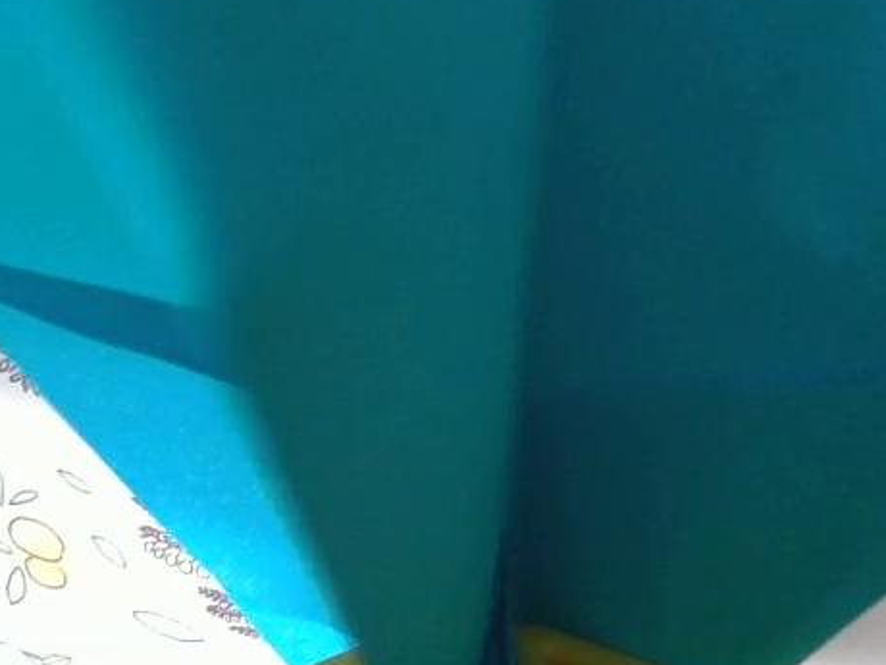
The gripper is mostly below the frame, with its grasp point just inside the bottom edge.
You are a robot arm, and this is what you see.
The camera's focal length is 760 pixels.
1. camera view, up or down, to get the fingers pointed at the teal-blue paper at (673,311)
Up.
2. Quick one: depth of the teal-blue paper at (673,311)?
76mm.
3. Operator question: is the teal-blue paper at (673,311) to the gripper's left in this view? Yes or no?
No.
